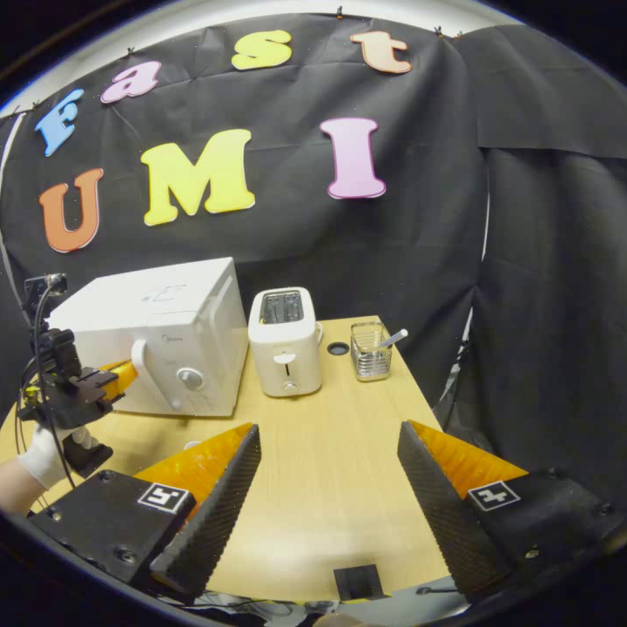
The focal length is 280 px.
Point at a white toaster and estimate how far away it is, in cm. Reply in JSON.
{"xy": [286, 332], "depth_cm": 48.0}
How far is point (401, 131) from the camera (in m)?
0.613
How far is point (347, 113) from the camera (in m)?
0.591
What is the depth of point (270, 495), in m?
0.339
